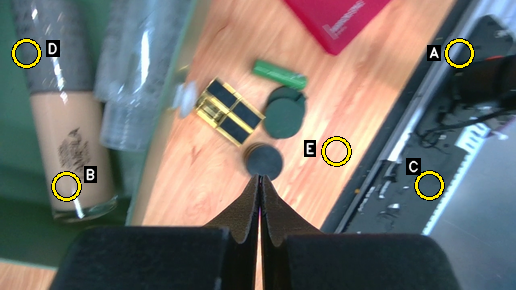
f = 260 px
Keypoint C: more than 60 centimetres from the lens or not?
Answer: no
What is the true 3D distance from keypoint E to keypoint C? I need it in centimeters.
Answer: 16.2 centimetres
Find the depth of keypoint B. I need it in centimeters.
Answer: 14.3 centimetres
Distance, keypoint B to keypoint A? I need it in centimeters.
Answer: 47.8 centimetres
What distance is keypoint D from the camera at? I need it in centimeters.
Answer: 13.7 centimetres
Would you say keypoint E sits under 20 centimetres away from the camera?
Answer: no
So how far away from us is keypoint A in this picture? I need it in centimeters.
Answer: 37.0 centimetres
